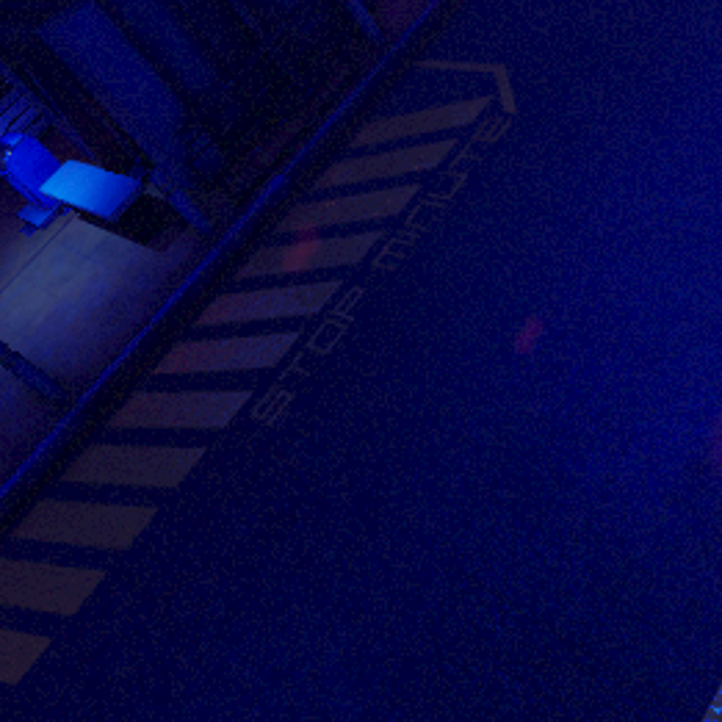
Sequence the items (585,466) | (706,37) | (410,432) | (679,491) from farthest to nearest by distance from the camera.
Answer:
(706,37) → (410,432) → (585,466) → (679,491)

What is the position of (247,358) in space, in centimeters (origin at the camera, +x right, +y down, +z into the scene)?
(-118, -6, 967)

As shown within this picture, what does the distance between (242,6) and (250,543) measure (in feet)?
23.4

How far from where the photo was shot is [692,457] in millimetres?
6184

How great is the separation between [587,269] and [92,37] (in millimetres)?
6703

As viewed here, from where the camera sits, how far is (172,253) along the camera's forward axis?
11514mm

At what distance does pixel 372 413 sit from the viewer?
8.17m

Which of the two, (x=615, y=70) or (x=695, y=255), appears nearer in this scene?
(x=695, y=255)

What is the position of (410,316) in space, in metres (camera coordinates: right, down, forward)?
(0.52, -0.46, 8.66)

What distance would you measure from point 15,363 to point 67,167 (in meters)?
4.09

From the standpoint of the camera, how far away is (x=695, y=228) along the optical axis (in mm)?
7372

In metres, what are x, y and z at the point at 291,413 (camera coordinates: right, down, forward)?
(-0.64, 0.48, 8.76)

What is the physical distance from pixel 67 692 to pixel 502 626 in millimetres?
4130

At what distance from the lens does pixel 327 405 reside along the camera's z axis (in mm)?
8550

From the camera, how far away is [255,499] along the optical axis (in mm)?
8327

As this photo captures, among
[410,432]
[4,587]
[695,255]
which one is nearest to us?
[695,255]

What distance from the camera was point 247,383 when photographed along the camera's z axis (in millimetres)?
9417

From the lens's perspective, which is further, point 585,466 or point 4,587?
point 4,587

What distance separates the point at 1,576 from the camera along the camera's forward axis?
381 inches

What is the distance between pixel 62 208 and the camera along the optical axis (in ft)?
46.3

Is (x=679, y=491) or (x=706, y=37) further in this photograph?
(x=706, y=37)

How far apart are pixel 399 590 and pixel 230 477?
2445mm

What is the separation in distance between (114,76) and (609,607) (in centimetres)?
858
